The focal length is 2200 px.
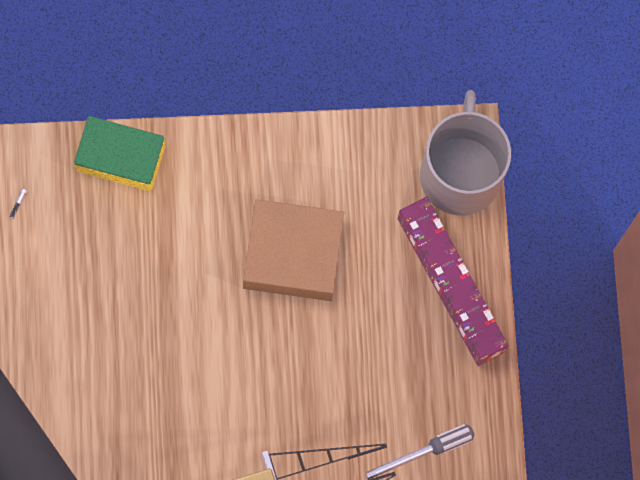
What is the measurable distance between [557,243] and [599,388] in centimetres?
22.5

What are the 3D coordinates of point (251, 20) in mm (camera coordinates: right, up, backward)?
(-104, 334, -3337)

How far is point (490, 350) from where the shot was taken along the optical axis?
2.368 metres

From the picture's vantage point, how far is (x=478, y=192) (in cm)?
235.5

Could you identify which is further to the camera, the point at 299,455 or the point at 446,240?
the point at 446,240

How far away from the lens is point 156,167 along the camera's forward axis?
2.424m

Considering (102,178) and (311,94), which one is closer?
(102,178)

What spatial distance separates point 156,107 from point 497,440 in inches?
43.13

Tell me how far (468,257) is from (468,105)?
172 millimetres

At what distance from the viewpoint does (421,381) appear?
240.0 centimetres

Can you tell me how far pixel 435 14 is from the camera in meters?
3.348

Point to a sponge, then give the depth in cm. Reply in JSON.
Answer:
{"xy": [119, 153], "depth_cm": 241.6}

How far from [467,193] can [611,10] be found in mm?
1086

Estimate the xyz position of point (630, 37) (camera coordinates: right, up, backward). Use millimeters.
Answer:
(474, 309, -3348)

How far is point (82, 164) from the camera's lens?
2.411m

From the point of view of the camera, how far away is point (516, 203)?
3279mm

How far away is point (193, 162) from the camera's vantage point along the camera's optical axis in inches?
96.54

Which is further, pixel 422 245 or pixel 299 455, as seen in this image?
pixel 422 245
